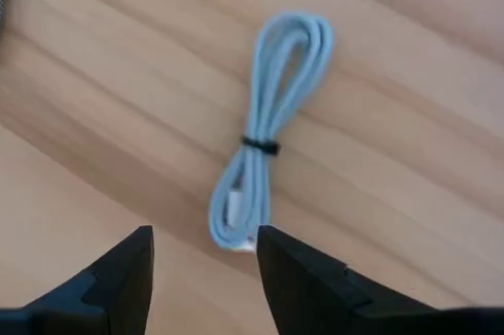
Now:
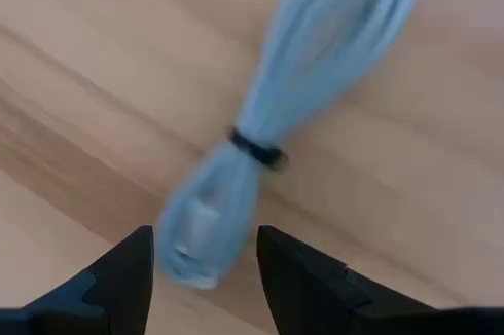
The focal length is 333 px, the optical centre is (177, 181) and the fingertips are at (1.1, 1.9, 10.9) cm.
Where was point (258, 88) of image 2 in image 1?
[254, 105]
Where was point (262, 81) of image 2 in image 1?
[256, 100]
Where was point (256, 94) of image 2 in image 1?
[253, 109]
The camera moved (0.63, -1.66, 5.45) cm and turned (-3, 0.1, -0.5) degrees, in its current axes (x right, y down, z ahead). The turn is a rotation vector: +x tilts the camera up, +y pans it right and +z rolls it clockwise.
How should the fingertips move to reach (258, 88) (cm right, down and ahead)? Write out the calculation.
Match in image 1: (254, 105)
Lens distortion: small
Corrected for the turn = (254, 105) rotated by (3, -0.1, 0.5) degrees = (255, 87)
Parallax in x = 255 − 258 = -3 px, too small to triangulate
Depth ≈ 10.3 cm
Right of the camera = (x − centre x) × depth / focal length = (258 − 177) × 10.3 / 333 = 2.5 cm
Down from the camera = (y − centre y) × depth / focal length = (88 − 181) × 10.3 / 333 = -2.9 cm
Offset = (right, down, depth) − fingertips = (2.5, -2.9, 10.3) − (1.1, 1.9, 10.9) = (1.4, -4.8, -0.6) cm
Would the fingertips close on that exact spot? no
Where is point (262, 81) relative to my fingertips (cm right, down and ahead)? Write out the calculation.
Match in image 1: (256, 100)
Lens distortion: small
Corrected for the turn = (256, 100) rotated by (3, -0.1, 0.5) degrees = (257, 82)
Parallax in x = 257 − 262 = -5 px, too small to triangulate
Depth ≈ 10.2 cm
Right of the camera = (x − centre x) × depth / focal length = (262 − 177) × 10.2 / 333 = 2.6 cm
Down from the camera = (y − centre y) × depth / focal length = (81 − 181) × 10.2 / 333 = -3.1 cm
Offset = (right, down, depth) − fingertips = (2.6, -3.1, 10.2) − (1.1, 1.9, 10.9) = (1.5, -5.0, -0.7) cm
Would the fingertips close on that exact spot? no
